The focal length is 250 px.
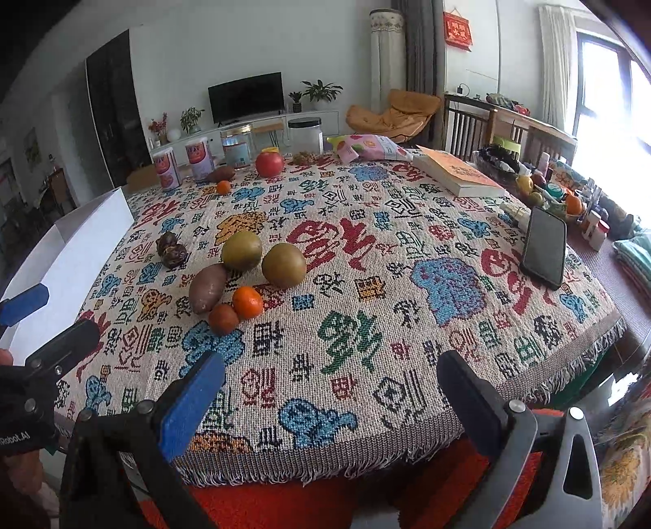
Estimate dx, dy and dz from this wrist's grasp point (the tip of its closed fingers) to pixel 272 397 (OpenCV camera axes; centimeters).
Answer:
(-4.8, 6.1, 6.0)

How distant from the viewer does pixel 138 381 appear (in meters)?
0.19

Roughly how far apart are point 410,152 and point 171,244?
0.67m

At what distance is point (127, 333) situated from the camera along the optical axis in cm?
23.6

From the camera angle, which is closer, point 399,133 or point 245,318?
point 245,318

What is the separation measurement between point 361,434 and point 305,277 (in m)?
0.18

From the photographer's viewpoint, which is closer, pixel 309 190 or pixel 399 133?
pixel 309 190

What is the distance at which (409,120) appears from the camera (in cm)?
153.2

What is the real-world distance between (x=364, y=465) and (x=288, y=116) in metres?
2.98

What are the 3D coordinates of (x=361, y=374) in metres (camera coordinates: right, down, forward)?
(0.028, 0.080, 0.201)

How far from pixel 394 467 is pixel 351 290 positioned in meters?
0.18

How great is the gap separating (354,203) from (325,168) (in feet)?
0.65

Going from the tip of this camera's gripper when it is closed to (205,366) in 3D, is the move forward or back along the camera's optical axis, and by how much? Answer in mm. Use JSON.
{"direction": "back", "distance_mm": 38}

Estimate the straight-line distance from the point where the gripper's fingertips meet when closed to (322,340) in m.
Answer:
0.10

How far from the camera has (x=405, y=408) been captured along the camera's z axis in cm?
17.6

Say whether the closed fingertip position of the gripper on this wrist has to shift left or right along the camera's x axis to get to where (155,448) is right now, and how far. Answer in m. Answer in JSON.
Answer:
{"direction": "left", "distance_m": 0.049}

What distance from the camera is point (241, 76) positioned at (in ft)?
6.58

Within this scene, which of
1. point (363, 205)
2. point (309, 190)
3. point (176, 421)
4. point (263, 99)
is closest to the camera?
point (176, 421)

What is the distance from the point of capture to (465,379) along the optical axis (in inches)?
3.20

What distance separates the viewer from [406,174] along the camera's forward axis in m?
0.51

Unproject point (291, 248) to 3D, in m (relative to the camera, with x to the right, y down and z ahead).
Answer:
(-0.040, -0.034, 0.262)

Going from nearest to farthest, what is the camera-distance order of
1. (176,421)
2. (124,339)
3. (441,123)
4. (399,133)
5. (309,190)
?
(176,421)
(124,339)
(309,190)
(399,133)
(441,123)

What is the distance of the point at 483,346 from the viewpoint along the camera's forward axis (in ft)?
0.68

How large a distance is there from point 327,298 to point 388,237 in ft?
0.45

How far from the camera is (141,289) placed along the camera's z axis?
292mm

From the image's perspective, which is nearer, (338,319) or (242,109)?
(338,319)

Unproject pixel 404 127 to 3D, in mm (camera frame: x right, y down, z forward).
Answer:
(574, -1160, 1597)
